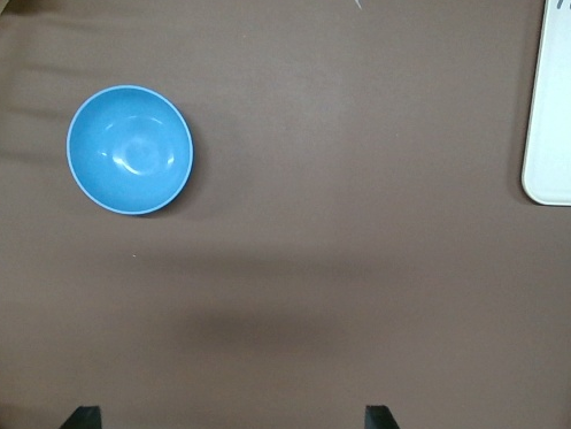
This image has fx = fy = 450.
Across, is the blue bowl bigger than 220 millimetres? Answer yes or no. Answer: No
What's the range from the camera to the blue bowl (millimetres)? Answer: 508 millimetres
